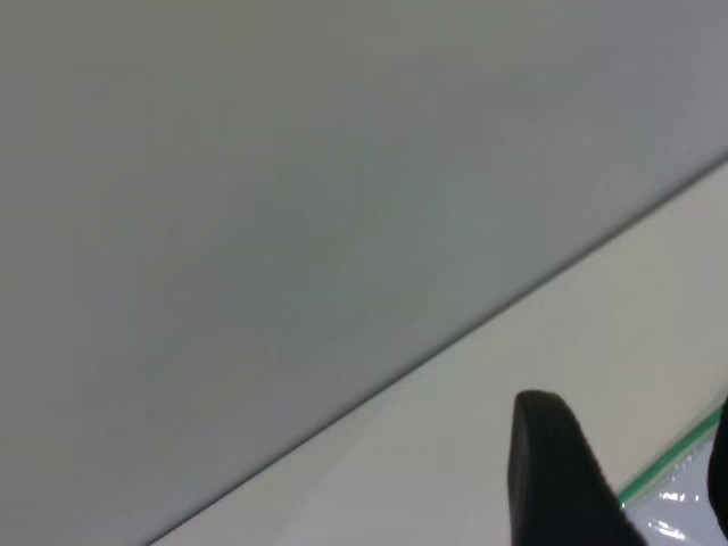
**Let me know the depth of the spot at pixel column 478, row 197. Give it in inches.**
23.8

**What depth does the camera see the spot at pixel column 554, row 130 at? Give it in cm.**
60.7

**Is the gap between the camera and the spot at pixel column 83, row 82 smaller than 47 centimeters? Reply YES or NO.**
YES

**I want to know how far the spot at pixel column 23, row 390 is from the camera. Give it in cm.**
45.8

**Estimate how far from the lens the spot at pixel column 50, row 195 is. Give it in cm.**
38.0

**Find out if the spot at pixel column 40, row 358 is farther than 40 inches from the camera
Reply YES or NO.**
NO

